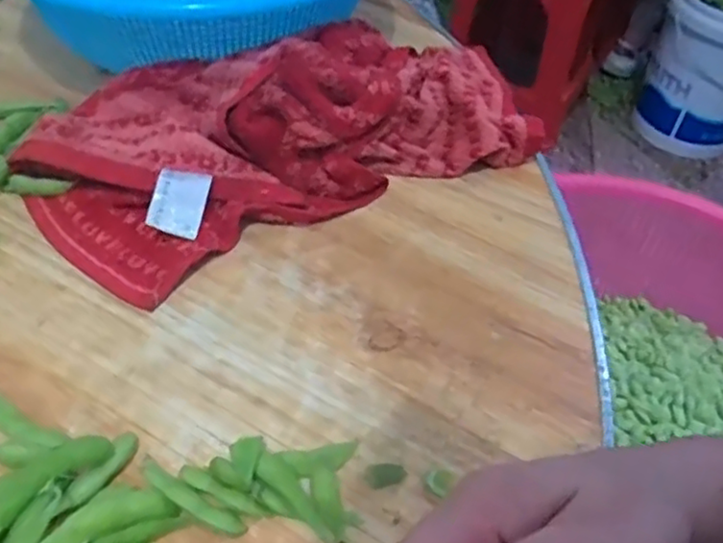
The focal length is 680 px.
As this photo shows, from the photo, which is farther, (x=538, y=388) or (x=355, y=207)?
(x=355, y=207)

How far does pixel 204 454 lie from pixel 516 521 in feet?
0.490

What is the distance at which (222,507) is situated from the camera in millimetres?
277

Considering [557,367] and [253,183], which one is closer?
[557,367]

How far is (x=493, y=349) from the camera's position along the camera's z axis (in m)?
0.343

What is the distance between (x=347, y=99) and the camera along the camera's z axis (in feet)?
1.262

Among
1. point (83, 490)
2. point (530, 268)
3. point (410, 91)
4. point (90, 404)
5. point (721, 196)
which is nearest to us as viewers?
point (83, 490)

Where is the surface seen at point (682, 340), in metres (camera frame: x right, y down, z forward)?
(0.308, 0.066, 0.648)

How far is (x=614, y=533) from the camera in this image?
0.196 metres

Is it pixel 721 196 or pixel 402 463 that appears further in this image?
pixel 721 196

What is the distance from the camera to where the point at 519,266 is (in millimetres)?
380

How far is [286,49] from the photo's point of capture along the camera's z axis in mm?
396

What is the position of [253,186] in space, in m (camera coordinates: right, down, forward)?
(-0.062, -0.049, 0.390)

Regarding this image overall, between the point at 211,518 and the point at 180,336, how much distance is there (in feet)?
0.323

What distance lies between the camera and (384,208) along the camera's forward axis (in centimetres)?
40.7

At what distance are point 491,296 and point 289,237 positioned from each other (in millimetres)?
118

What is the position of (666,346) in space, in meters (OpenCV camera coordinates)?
(0.289, 0.071, 0.640)

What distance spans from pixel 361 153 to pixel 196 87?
0.112 metres

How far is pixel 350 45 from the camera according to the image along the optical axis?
43.3 centimetres

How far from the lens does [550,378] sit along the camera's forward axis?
0.334 m

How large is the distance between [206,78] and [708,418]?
1.506 feet

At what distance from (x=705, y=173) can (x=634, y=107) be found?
10.40 inches

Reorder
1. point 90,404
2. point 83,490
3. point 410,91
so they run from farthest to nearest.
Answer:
point 410,91, point 90,404, point 83,490
